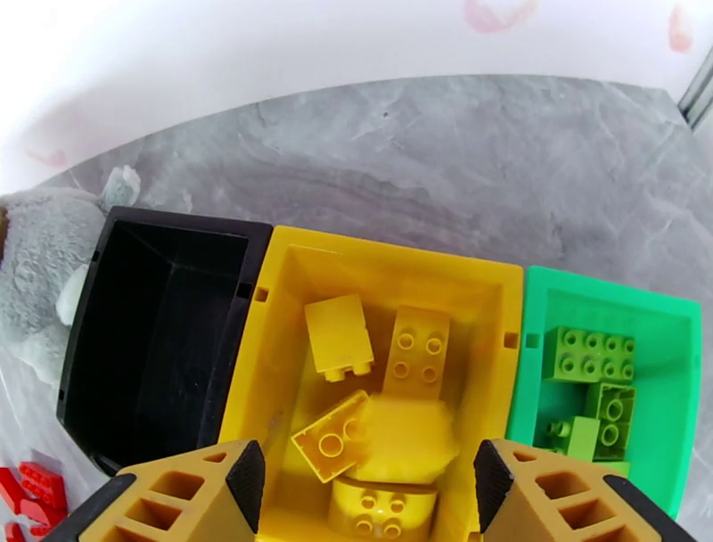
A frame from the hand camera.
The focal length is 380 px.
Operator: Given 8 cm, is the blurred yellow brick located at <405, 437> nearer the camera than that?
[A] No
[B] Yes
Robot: A
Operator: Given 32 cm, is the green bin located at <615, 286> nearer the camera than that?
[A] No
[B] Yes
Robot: B
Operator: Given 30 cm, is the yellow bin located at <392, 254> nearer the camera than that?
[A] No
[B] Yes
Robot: B
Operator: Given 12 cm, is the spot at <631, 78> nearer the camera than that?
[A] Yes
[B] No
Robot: B
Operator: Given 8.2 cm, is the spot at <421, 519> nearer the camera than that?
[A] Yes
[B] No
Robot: B
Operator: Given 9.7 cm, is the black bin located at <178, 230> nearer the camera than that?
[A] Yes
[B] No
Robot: B
